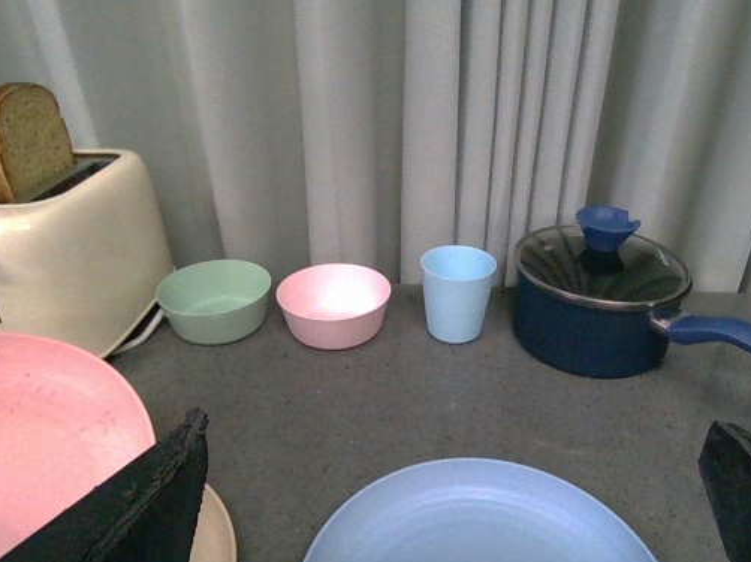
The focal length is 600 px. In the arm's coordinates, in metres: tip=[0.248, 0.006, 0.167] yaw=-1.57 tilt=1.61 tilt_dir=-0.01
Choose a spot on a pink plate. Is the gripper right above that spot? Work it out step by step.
Pink plate: pixel (30, 420)
Going straight down, the gripper lands: below the picture
Offset right in the picture ≈ -0.221 m
Offset up in the picture ≈ 0.187 m
Picture right, in the arm's axes = (cos(yaw), sin(yaw)) = (cos(-1.57), sin(-1.57)) = (0.001, -1.000)
Picture up, in the arm's axes = (-sin(yaw), cos(yaw)) = (1.000, 0.001)
Move = offset right * picture right + offset up * picture up = -0.221 * (0.001, -1.000) + 0.187 * (1.000, 0.001) = (0.187, 0.221) m
Goal = tip + move = (0.248, 0.006) + (0.187, 0.221) = (0.435, 0.227) m
Length of the move = sqrt(0.187^2 + 0.221^2) = 0.289 m
Lined up (within 0.02 m)? 0.289 >= 0.02, so no
